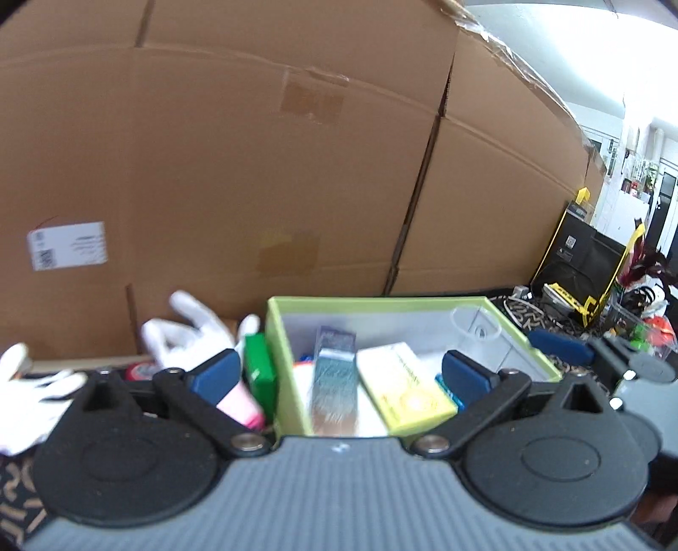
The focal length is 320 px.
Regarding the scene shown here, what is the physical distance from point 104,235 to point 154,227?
5.2 cm

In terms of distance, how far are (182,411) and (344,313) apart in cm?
26.5

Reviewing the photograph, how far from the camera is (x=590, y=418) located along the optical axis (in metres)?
0.053

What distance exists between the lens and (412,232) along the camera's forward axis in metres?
0.436

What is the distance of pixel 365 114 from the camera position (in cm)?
30.9

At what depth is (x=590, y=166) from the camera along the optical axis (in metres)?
0.694

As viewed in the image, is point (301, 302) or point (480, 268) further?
point (480, 268)

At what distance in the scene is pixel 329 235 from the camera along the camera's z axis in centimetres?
36.8

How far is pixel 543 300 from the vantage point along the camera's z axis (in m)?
0.652

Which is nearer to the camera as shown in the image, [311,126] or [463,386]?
[463,386]

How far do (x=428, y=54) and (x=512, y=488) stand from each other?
407 mm

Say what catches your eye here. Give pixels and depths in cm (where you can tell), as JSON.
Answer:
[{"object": "black-and-yellow case", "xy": [585, 263], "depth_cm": 62.0}, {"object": "green packet", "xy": [259, 373], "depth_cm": 25.3}, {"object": "yellow packet", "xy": [403, 388]}, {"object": "dark blue-grey carton", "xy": [333, 373], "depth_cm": 26.8}, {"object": "green-rimmed box", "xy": [547, 368], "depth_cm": 29.1}]

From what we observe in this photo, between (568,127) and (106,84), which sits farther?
(568,127)

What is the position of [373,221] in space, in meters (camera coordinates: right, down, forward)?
(0.040, -0.067, 0.392)

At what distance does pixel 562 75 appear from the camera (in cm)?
167.5

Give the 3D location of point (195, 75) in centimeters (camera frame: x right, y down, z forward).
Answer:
(-12.2, -16.7, 20.6)

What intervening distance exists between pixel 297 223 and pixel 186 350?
176 mm

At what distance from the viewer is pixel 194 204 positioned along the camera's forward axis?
26.6 cm
